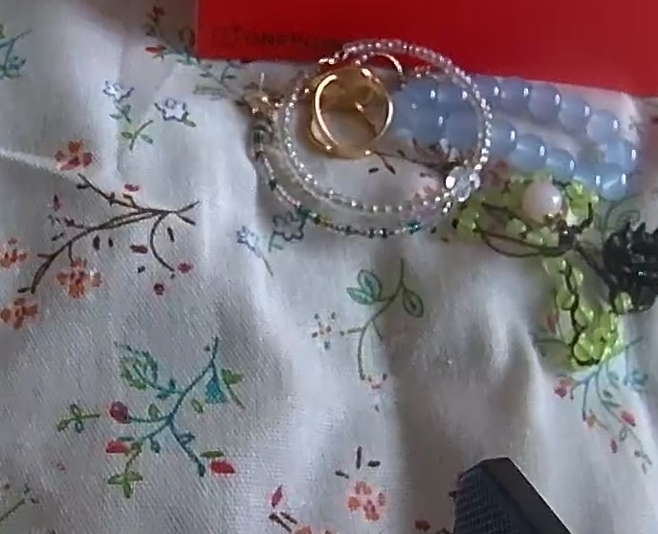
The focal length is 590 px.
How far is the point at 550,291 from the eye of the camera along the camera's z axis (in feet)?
0.62

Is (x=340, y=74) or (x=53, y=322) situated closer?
(x=53, y=322)

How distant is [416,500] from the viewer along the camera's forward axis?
157 millimetres

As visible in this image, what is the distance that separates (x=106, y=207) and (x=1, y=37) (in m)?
0.08

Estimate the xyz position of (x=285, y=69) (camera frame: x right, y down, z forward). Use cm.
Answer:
(-1.2, -6.3, 21.5)

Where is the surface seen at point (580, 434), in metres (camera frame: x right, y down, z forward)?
(0.068, 0.043, 0.172)

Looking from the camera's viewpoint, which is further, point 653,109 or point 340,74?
point 653,109

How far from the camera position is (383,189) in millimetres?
198

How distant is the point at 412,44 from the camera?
20.9cm

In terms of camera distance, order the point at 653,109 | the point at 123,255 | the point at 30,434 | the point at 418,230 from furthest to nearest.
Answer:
the point at 653,109
the point at 418,230
the point at 123,255
the point at 30,434

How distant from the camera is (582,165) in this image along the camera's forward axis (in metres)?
0.21

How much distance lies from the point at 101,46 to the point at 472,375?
0.479ft

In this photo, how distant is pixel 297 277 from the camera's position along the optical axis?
0.18 meters

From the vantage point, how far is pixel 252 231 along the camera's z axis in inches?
7.18

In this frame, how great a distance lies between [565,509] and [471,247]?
0.07 meters

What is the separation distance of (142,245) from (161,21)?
0.282ft

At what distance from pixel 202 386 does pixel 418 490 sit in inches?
2.24

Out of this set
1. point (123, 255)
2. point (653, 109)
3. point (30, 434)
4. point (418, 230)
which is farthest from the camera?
point (653, 109)

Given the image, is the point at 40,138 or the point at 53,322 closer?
the point at 53,322

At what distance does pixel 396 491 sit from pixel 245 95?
0.401ft

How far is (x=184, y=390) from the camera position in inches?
6.20

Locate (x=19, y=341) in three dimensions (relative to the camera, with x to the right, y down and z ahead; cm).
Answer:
(-7.4, 1.9, 15.5)

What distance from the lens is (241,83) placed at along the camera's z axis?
20.9 centimetres
